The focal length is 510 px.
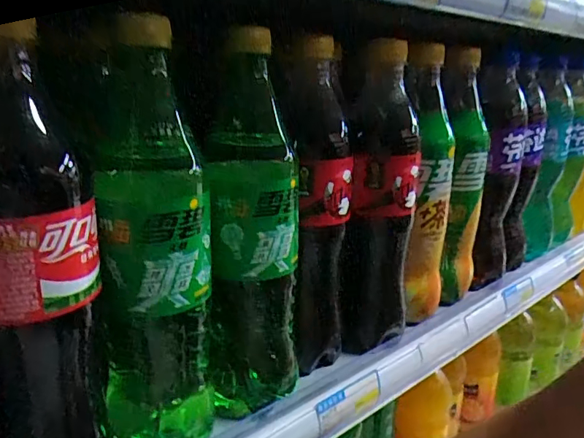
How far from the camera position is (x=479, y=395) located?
2.360ft

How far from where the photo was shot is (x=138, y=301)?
254 millimetres

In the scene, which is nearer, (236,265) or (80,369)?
(80,369)

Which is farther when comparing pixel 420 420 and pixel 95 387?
pixel 420 420

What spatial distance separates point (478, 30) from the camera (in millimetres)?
426

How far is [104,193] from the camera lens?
242mm

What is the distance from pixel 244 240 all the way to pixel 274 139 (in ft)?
0.226

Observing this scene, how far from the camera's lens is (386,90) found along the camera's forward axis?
370mm

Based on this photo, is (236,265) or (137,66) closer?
(137,66)

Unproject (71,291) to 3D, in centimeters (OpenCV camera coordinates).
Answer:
(-9.6, 3.2, 22.1)

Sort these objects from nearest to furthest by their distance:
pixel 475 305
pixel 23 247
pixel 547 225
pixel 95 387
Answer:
1. pixel 23 247
2. pixel 95 387
3. pixel 475 305
4. pixel 547 225

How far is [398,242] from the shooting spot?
386 millimetres

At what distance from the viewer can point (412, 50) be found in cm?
36.2

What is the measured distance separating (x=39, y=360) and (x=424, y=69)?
320 millimetres

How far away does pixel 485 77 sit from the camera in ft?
1.490

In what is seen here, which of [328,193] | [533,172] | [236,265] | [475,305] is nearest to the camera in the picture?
[236,265]

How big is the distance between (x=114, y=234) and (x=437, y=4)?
239mm

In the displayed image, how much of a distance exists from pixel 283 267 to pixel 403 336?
16.1 centimetres

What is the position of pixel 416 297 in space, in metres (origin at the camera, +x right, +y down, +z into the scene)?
(0.109, 0.069, 0.445)

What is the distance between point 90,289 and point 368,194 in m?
0.199

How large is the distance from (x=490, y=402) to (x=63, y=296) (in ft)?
2.223

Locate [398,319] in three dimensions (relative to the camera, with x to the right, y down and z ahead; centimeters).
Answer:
(8.8, 8.2, 41.5)

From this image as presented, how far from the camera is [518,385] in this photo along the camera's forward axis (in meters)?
0.774
